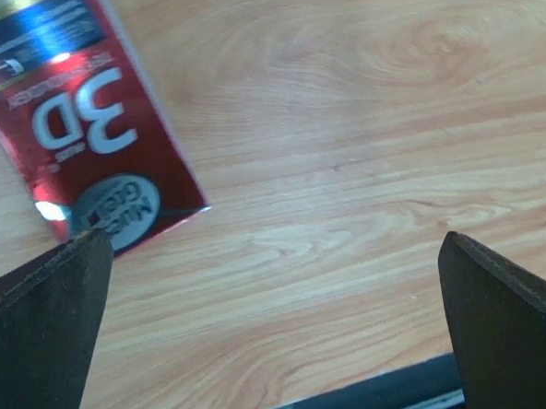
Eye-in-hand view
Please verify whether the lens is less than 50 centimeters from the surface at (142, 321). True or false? true
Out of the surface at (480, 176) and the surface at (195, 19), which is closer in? the surface at (195, 19)
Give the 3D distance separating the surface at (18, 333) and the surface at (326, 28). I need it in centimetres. around 21.3 centimeters
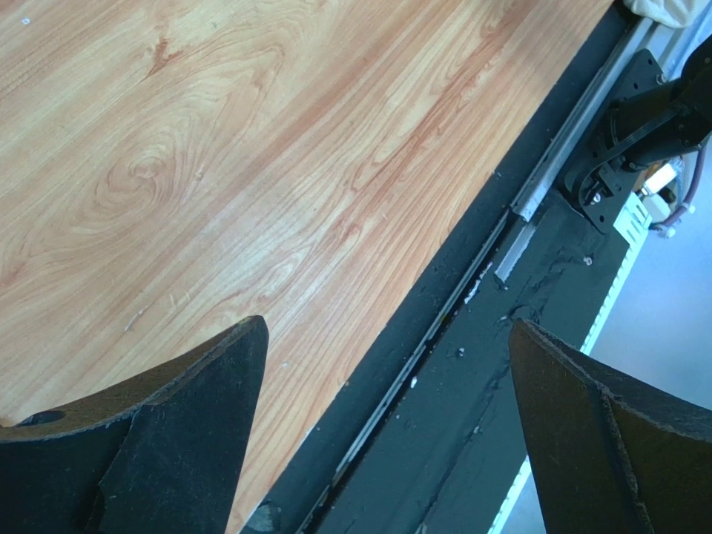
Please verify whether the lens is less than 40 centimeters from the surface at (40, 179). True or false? true
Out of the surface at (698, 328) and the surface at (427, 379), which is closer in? the surface at (427, 379)
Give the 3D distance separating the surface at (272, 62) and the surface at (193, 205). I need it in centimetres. around 10.2 centimeters
